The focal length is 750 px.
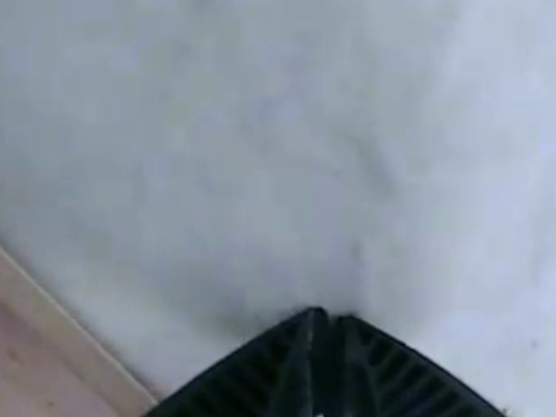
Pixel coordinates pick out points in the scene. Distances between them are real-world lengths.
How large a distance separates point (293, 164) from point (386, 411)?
40 mm

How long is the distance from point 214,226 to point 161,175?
0.45 inches

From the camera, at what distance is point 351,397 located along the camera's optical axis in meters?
0.11

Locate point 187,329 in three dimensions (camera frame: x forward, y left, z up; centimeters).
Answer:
(13.2, 1.5, -2.1)

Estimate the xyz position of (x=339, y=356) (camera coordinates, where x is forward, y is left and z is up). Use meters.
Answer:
(0.119, -0.010, -0.024)

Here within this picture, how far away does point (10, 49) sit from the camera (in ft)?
0.38

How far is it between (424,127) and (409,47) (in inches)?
0.48

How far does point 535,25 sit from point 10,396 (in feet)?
0.35

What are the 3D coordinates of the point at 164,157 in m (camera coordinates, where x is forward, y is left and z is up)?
(0.120, 0.017, 0.008)

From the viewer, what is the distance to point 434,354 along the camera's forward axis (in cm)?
12.8

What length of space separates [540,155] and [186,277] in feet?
0.20

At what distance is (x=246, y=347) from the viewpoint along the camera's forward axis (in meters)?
0.12

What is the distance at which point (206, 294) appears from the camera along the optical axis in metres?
0.13

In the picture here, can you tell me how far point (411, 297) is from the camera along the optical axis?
12.4cm

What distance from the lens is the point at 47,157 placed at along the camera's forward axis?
0.401 feet

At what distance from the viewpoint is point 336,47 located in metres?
0.11

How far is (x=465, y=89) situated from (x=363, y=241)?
29 millimetres

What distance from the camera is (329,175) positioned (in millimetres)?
117
